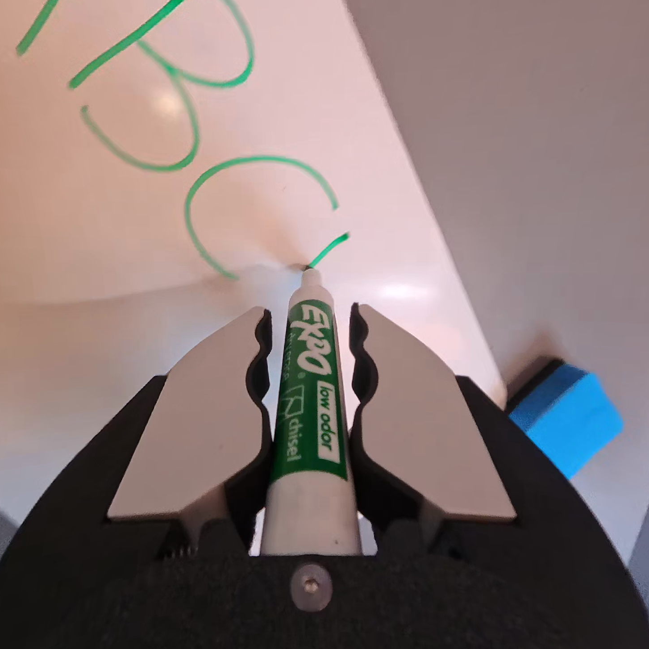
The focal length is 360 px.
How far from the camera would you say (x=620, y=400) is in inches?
8.99

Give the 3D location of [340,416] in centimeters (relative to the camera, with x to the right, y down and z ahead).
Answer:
(0.4, 2.2, 8.3)

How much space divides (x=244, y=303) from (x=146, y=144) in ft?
0.23

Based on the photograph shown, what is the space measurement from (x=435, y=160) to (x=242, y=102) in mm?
84

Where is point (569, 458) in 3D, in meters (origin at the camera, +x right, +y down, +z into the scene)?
(0.134, 0.075, 0.200)

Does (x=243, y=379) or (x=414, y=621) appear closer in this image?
(x=414, y=621)

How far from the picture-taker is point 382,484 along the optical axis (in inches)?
2.67

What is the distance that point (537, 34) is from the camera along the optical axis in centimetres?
16.1

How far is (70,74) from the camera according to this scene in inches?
4.80

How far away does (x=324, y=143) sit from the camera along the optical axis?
14.9 cm

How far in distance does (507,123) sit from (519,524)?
16.9 centimetres

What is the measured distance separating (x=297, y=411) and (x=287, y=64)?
0.431ft

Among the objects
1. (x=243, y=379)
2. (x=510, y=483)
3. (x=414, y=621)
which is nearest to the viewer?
(x=414, y=621)

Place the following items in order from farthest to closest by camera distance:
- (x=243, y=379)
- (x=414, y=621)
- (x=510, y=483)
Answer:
(x=243, y=379)
(x=510, y=483)
(x=414, y=621)

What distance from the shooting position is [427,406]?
8.5 cm

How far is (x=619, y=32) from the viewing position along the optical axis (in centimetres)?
17.0

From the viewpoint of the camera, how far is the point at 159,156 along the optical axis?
0.13 metres

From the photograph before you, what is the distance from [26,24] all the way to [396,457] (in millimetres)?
171

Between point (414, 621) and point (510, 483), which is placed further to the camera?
point (510, 483)

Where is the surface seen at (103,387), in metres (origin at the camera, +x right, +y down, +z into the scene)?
(-0.094, 0.027, 0.148)

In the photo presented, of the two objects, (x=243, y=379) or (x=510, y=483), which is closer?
(x=510, y=483)

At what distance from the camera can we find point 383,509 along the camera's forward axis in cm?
7.0

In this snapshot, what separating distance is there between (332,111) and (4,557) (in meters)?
0.16
